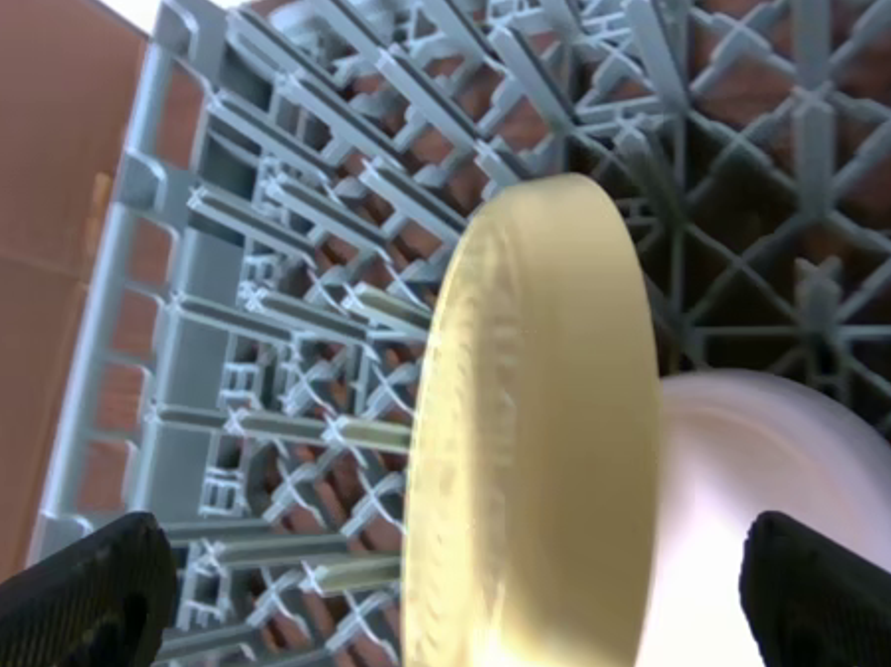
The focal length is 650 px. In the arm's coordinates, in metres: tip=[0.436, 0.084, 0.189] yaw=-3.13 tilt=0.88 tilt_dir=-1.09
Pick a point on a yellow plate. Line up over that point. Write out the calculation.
Yellow plate: pixel (531, 485)
Where the gripper would land: (522, 543)
Offset right in the image ≈ 0.003 m
Offset up in the image ≈ 0.011 m
Image right, in the arm's axes = (cos(yaw), sin(yaw)) = (cos(-3.13), sin(-3.13)) = (-1.000, -0.012)
Image up, in the arm's axes = (-sin(yaw), cos(yaw)) = (0.012, -1.000)
Move = offset right × image right + offset up × image up = 0.003 × (-1.000, -0.012) + 0.011 × (0.012, -1.000) = (-0.003, -0.011) m
Target = tip + move = (0.436, 0.084) + (-0.003, -0.011) = (0.433, 0.073) m
Distance to move = √((-0.003)² + (-0.011)²) = 0.011 m
Lined up already (within 0.02 m)? 0.011 < 0.02, so yes
